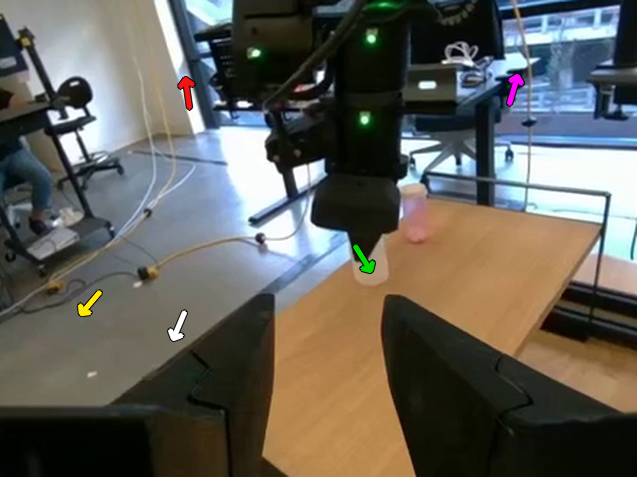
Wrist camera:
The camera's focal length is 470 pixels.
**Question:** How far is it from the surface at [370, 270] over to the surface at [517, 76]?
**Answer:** 1.98m

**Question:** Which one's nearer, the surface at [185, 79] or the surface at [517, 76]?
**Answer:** the surface at [517, 76]

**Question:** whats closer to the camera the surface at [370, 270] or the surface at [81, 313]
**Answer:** the surface at [370, 270]

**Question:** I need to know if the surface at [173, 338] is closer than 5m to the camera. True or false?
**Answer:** true

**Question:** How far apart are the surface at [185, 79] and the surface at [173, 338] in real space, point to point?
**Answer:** 3.51m

